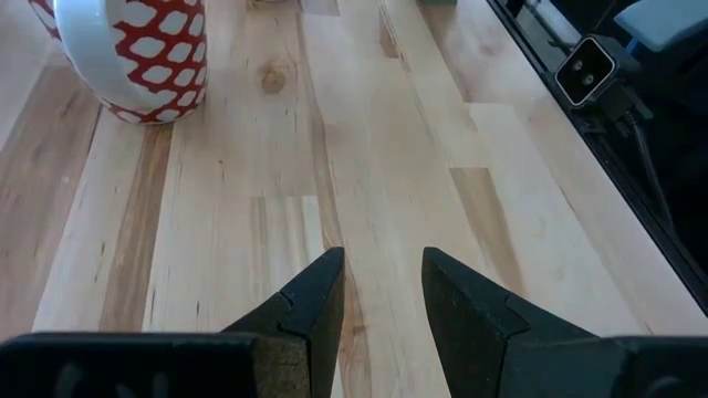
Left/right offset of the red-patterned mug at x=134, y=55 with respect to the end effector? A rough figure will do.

Looks like 12 cm to the left.

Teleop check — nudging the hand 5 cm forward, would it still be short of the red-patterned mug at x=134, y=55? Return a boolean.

True

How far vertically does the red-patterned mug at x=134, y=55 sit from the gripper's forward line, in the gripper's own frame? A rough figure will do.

Looks like 6 cm up.

